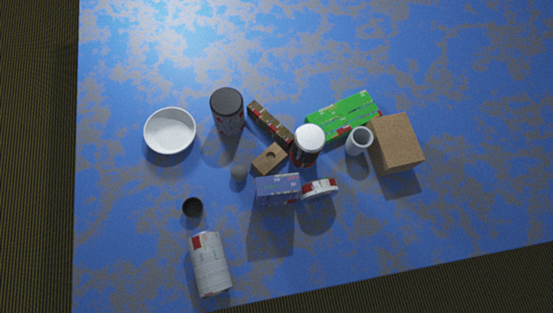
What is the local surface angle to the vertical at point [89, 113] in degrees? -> 90°
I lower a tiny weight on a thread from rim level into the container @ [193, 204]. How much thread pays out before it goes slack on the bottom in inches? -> 0.9 inches
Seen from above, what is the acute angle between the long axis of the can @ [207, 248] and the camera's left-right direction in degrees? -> 72°
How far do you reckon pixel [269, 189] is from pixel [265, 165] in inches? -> 4.8 inches
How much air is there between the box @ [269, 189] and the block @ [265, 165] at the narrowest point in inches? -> 1.1 inches
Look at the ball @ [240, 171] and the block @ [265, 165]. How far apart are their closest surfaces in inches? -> 0.6 inches
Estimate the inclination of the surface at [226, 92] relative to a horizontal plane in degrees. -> 0°
